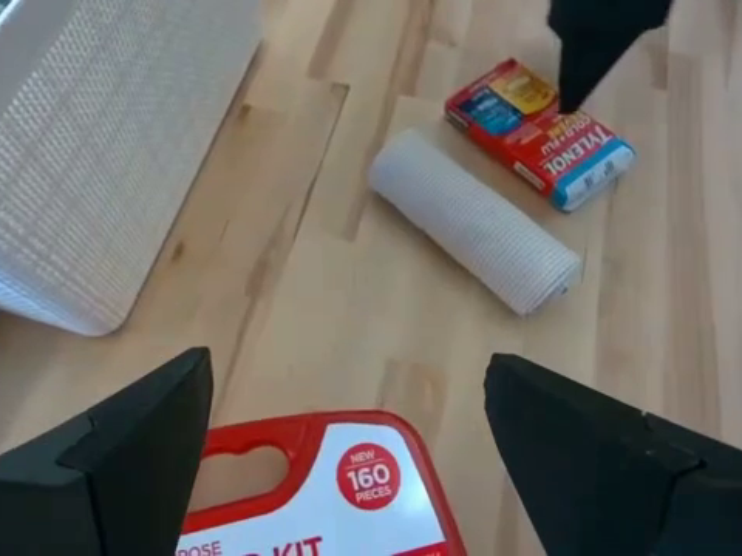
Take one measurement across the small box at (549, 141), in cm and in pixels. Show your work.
Actual size ≈ 13.5 cm
Edge pixels: (476, 82), (605, 186)
Size in pixels = √((605 − 476)² + (186 − 82)²) = 166 px
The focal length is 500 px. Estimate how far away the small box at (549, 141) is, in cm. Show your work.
Depth = focal length × actual size / size in pixels = 500 × 13.5 / 166 = 40.7 cm
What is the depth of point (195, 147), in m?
0.404
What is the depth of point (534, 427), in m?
0.086
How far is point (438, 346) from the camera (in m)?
0.363
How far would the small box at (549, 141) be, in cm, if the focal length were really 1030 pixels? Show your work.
Depth = focal length × actual size / size in pixels = 1030 × 13.5 / 166 = 83.8 cm
